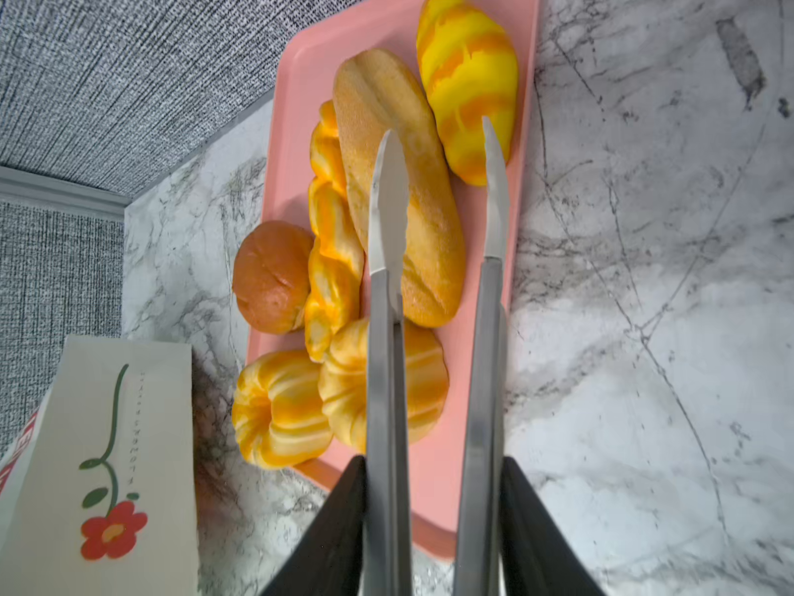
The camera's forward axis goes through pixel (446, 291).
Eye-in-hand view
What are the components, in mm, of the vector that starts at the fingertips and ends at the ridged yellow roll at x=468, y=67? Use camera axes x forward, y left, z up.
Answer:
(98, -20, 169)
